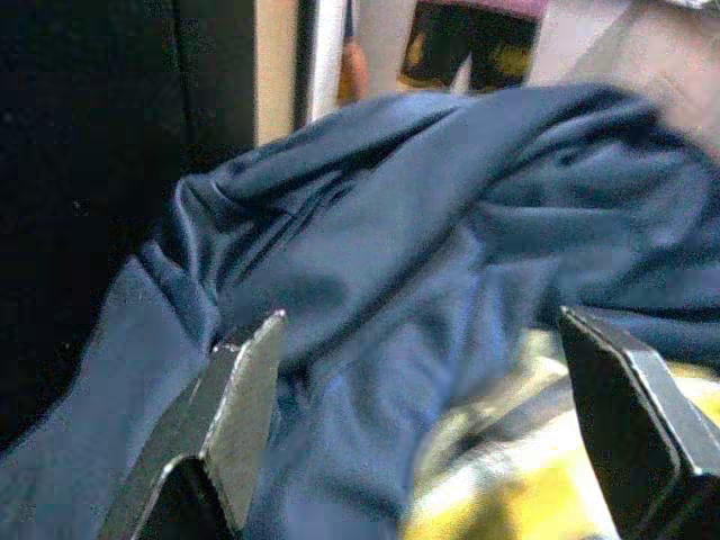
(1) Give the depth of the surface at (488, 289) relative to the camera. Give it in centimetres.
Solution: Looks like 16.2 centimetres.
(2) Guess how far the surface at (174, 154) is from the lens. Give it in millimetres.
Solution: Approximately 284 millimetres.
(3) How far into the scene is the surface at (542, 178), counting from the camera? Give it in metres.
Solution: The camera is 0.182 metres from the surface at (542, 178).
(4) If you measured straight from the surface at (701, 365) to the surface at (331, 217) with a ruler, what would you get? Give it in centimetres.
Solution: Straight line: 15.7 centimetres.
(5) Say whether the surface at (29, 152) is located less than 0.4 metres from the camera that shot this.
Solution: yes
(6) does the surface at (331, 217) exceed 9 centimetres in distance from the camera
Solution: yes
